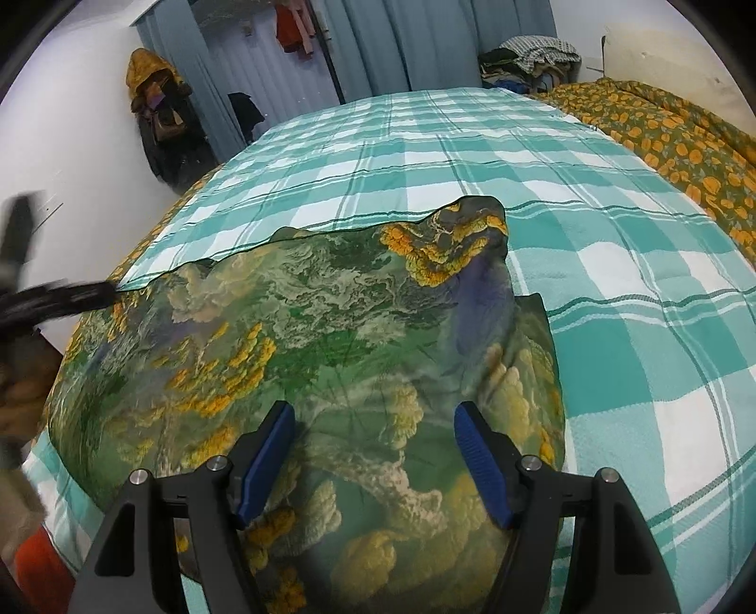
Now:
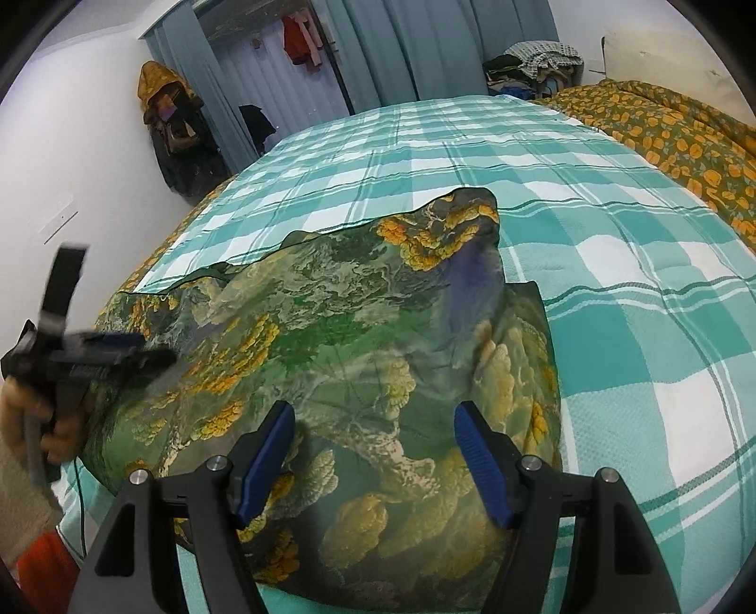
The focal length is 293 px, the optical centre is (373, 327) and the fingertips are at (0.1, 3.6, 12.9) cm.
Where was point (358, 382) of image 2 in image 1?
[363, 410]
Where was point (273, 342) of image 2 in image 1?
[269, 361]
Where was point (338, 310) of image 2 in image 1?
[339, 325]
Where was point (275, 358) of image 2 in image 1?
[272, 380]
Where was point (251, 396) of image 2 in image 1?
[246, 422]
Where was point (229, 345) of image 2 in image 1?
[217, 355]
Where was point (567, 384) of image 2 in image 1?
[571, 405]
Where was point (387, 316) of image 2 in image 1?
[392, 333]
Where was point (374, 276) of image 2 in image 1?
[377, 287]
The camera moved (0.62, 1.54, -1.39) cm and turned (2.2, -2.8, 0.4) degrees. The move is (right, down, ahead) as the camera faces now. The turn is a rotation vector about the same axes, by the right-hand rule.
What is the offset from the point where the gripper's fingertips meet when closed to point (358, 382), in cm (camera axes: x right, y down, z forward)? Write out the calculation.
Same point in image 1: (363, 410)
Lens distortion: small
With the camera's turn undone = (363, 410) rotated by (-2.2, 2.8, -0.4) degrees = (378, 422)
Disparity in y = 422 - 382 = 40 px
Pixels from centre = 422 - 327 = 95 px
Depth = (focal length * move down - pixels from centre * move ahead) / disparity = (293 * 1.54 - 95 * (-1.39)) / 40 = (451.22 - (-132.05)) / 40 = 583.27 / 40 = 14.6 cm
Right of the camera = (x - centre x) * depth / focal length = (358 - 373) * 14.6 / 293 = -0.7 cm
Down from the camera = (y - centre y) * depth / focal length = (382 - 327) * 14.6 / 293 = 2.7 cm
From the fingertips = (right, down, depth) - fingertips = (-0.7, 2.7, 14.6) - (0.1, 3.6, 12.9) = (-0.8, -0.9, 1.7) cm
Between the fingers? no
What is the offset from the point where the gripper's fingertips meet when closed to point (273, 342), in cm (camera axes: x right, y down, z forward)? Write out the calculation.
Same point in image 1: (269, 361)
Lens distortion: small
With the camera's turn undone = (269, 361) rotated by (-2.2, 2.8, -0.4) degrees = (285, 372)
Disparity in y = 372 - 342 = 30 px
Pixels from centre = 372 - 327 = 45 px
Depth = (focal length * move down - pixels from centre * move ahead) / disparity = (293 * 1.54 - 45 * (-1.39)) / 30 = (451.22 - (-62.55)) / 30 = 513.77 / 30 = 17.1 cm
Right of the camera ~ -6.1 cm
Down from the camera ~ 0.9 cm
From the fingertips = (right, down, depth) - fingertips = (-6.1, 0.9, 17.1) - (0.1, 3.6, 12.9) = (-6.2, -2.7, 4.2) cm
Between the fingers? no
